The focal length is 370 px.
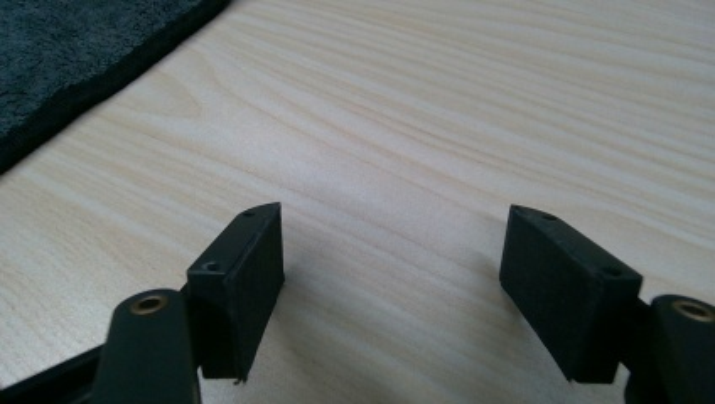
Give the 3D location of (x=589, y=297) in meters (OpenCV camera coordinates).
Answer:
(0.039, 0.016, 0.061)

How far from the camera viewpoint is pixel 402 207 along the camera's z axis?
11.8cm

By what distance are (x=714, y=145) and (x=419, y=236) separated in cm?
11.3

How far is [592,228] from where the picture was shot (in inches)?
4.49

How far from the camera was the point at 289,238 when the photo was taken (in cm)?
11.3

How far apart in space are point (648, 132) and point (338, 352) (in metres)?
0.135

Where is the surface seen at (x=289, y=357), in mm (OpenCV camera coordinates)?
(-18, 41, 95)

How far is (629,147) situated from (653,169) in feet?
0.035

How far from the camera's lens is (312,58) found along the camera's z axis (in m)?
0.156

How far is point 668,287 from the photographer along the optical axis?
0.342 feet

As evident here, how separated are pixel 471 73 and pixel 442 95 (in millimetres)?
18

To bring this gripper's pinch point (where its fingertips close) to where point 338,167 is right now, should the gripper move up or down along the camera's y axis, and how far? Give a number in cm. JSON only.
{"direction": "up", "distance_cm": 1.8}

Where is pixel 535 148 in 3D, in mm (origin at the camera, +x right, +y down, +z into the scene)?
(64, -19, 130)

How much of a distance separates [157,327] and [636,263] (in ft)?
0.409

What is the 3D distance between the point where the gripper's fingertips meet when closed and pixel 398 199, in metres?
0.012

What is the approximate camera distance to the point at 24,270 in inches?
4.25

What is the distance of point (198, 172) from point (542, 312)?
11.0 cm

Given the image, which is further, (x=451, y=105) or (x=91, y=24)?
(x=91, y=24)

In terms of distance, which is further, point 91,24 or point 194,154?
point 91,24

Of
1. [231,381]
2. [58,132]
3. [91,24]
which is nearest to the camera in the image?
[231,381]

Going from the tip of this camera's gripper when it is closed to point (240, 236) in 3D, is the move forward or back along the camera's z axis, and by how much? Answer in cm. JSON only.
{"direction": "back", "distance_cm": 4.0}

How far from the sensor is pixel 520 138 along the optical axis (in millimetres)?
133

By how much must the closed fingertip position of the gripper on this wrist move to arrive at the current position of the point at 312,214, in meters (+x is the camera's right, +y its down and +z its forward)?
(-0.023, -0.002, 0.005)

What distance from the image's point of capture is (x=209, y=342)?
0.062 meters

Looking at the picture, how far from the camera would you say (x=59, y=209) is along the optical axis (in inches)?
4.66

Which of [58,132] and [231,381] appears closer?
[231,381]

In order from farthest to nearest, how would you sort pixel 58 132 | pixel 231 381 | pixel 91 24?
pixel 91 24 > pixel 58 132 > pixel 231 381
